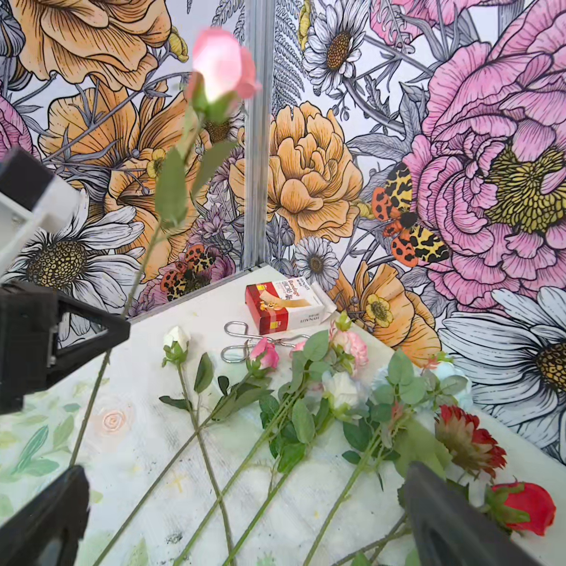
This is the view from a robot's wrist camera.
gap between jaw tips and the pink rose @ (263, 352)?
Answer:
43.1 cm, roughly.
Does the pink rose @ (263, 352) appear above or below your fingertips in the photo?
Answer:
The pink rose @ (263, 352) appears above the fingertips in the photo.
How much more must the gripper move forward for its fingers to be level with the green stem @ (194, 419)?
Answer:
Looks like 28.2 cm.
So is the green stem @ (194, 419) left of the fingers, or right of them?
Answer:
Left, as far as I can tell.
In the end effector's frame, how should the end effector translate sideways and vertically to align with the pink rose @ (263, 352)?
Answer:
To center the pink rose @ (263, 352) on the tool axis, the gripper moves 2.8 cm to the right and 22.4 cm down.
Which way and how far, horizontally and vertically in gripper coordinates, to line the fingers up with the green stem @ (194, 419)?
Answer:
Shift 7.7 cm to the left and 27.5 cm down.
